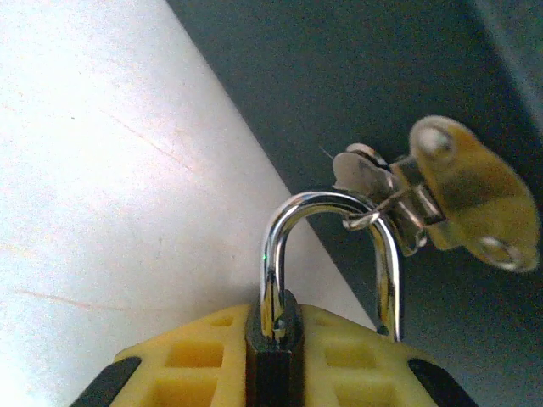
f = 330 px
The camera sees the surface at column 493, row 334 at a depth of three inches.
distance from the tin at column 339, row 69 to the padlock at column 273, row 335 is roughly two inches
By my estimate, the surface at column 204, row 289 is four inches from the camera.
Comparing how far the tin at column 339, row 69 and the surface at column 117, row 123 are from the camera, the nearer is the tin at column 339, row 69.
Between the padlock at column 273, row 335 and the surface at column 194, row 230, the nearer to the camera turns out to be the padlock at column 273, row 335.
The surface at column 36, row 377 appears at a camera distance of three inches.
In camera coordinates, the surface at column 470, row 359 has a depth of three inches.
